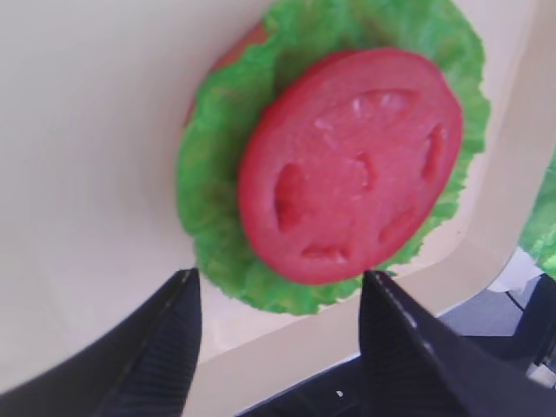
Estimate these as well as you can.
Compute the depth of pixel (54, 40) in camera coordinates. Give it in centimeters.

10.3 centimeters.

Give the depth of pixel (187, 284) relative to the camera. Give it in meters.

0.105 meters.

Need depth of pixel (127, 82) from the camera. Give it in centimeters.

11.6 centimeters.

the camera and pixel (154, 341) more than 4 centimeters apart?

Yes.

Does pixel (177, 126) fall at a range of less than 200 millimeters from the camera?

Yes.

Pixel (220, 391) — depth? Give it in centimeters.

18.3 centimeters.

